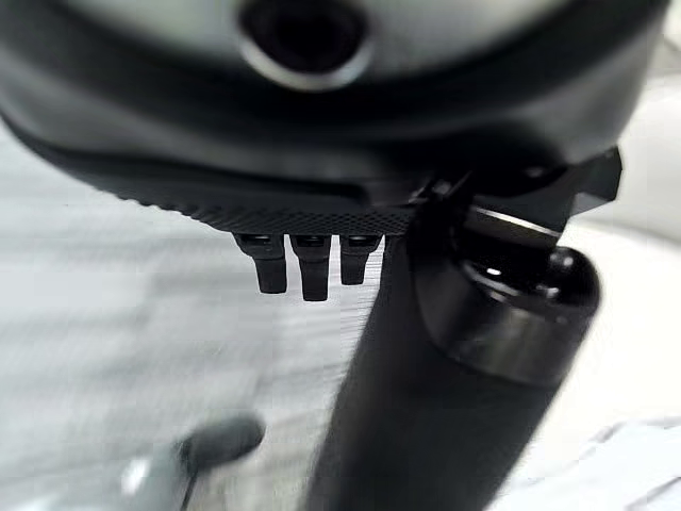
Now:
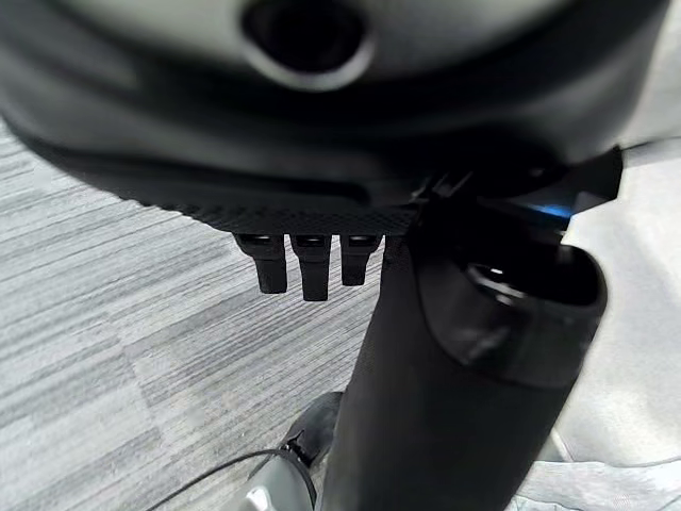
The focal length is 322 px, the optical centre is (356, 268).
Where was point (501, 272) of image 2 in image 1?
on the gripper
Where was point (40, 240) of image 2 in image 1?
hidden
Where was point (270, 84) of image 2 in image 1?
on the gripper
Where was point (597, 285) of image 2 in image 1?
on the gripper
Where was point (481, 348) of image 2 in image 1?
on the gripper
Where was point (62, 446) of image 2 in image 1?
out of view
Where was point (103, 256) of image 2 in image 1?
hidden
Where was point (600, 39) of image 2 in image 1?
on the gripper
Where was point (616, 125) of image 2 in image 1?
on the gripper
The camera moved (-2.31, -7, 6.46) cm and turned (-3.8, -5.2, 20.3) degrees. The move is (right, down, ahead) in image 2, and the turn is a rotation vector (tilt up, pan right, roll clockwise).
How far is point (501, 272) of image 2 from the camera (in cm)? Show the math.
Match in image 1: it moves with the camera, so can't triangulate
Depth by eye ≈ 6.8 cm
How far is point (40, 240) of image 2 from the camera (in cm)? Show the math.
Match in image 1: hidden, so can't triangulate
Depth by eye ≈ 54.2 cm
